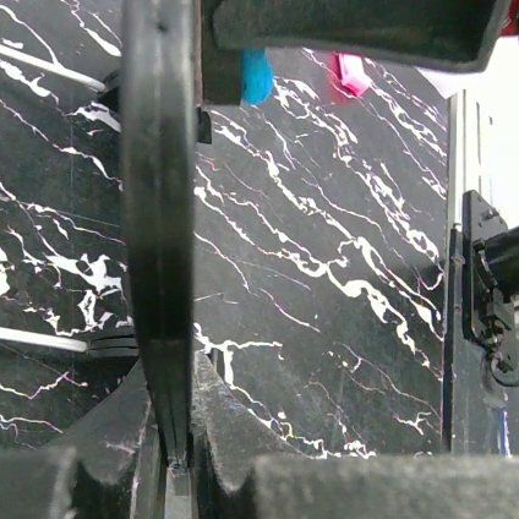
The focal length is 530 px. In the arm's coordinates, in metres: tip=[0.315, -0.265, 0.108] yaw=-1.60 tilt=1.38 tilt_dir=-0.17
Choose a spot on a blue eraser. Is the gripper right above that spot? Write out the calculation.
Blue eraser: at (257, 74)
Going straight down, the gripper lands at: (47, 428)
Gap right in the picture ≈ 0.012 m
Gap up in the picture ≈ 0.098 m
Picture right, in the arm's axes = (cos(yaw), sin(yaw)) = (cos(-1.60), sin(-1.60)) = (-0.029, -1.000)
Picture up, in the arm's axes = (-sin(yaw), cos(yaw)) = (1.000, -0.029)
Move = gap right · picture right + gap up · picture up = 0.012 · (-0.029, -1.000) + 0.098 · (1.000, -0.029) = (0.098, -0.015) m
Goal = tip + move = (0.315, -0.265) + (0.098, -0.015) = (0.413, -0.280) m
Distance to move = √(0.098² + (-0.015)²) = 0.099 m
Lined up (within 0.02 m)? 0.099 ≥ 0.02, so no
